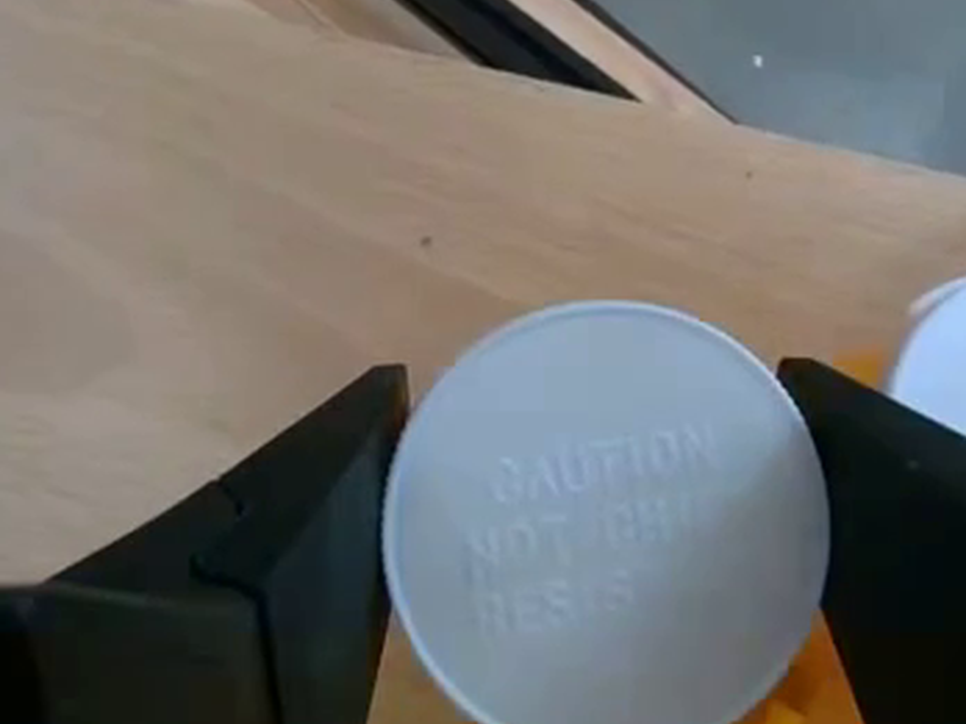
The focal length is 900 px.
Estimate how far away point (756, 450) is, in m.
0.087
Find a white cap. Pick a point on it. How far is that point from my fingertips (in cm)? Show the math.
Where the fingertips would meet: at (604, 397), depth ≈ 10.9 cm
White cap: at (606, 503), depth ≈ 8.6 cm
Forward = object depth − fingertip depth = 8.6 − 10.9 = -2.3 cm
Right of the fingertips ≈ -0.2 cm
Down from the fingertips ≈ 0.6 cm
Total distance = √(forward² + right² + down²) = √((-2.3)² + (-0.2)² + 0.6²) = 2.4 cm
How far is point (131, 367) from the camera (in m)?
0.152
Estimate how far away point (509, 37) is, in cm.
31.7
